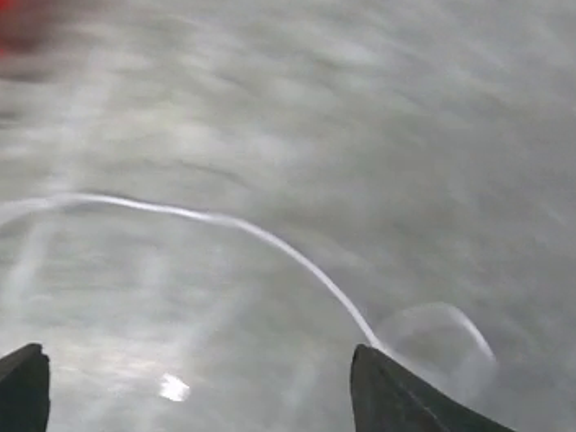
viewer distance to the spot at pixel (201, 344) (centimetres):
26
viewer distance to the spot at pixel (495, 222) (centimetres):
25
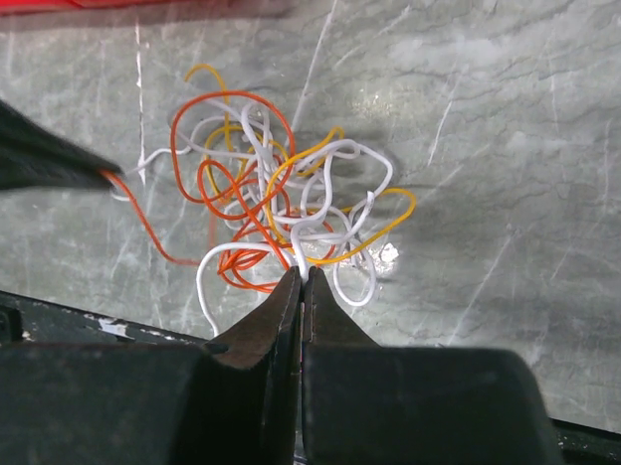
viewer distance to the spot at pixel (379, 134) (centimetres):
20
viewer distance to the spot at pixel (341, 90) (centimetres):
20
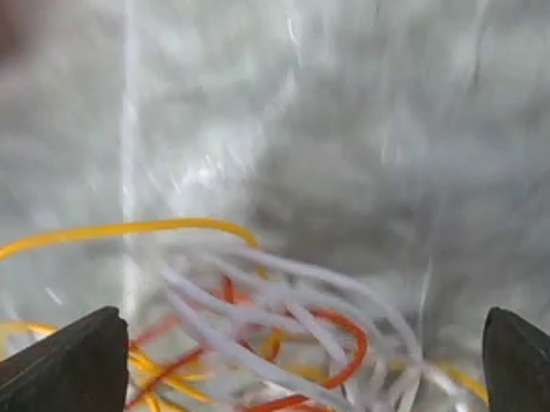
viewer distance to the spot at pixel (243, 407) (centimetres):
20
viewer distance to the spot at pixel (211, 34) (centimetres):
16
